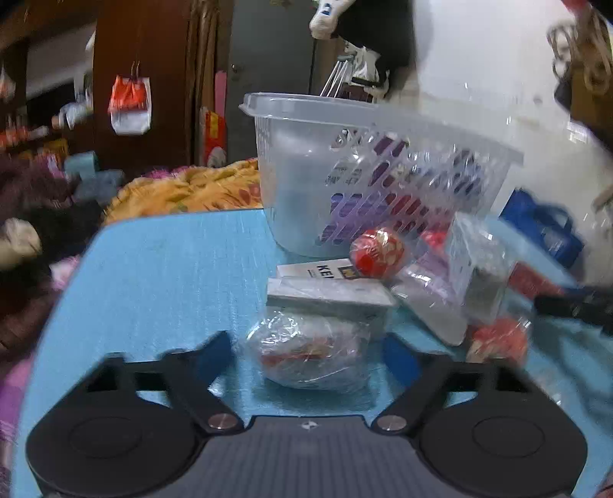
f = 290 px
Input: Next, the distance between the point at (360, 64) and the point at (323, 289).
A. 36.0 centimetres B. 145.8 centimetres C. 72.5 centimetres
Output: B.
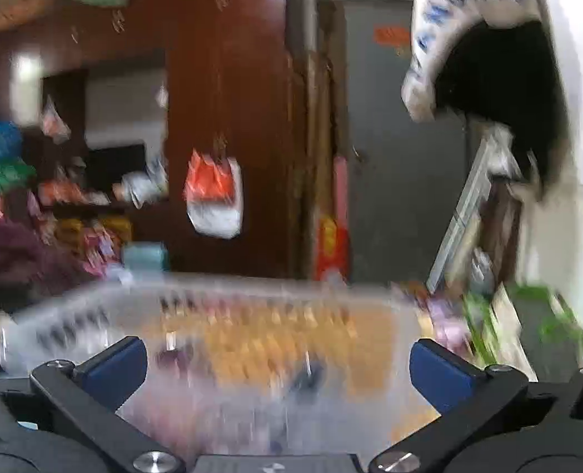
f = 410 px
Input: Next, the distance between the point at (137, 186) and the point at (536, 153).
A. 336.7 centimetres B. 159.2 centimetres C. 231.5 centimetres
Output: C.
